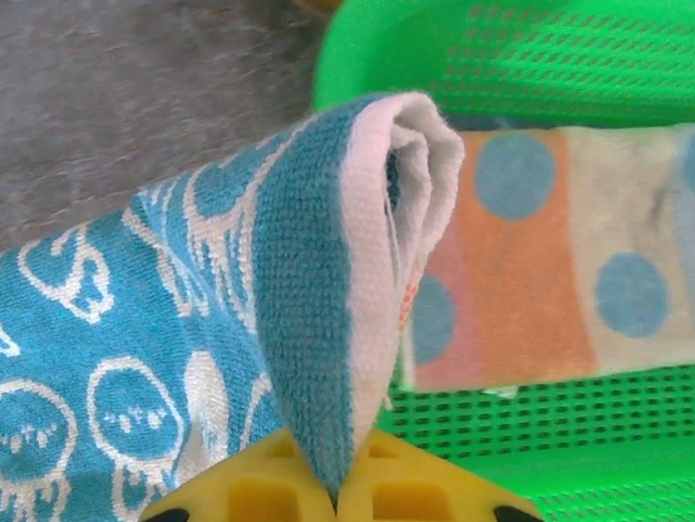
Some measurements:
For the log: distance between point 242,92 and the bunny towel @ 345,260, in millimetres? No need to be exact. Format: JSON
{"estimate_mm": 215}
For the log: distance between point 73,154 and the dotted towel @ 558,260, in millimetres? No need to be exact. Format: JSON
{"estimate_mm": 246}
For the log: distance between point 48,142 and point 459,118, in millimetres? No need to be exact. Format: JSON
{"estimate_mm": 209}
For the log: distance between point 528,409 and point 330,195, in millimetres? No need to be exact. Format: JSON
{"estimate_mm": 228}
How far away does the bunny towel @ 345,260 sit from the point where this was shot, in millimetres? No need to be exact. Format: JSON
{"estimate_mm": 73}
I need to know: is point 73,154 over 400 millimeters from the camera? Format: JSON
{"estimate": false}
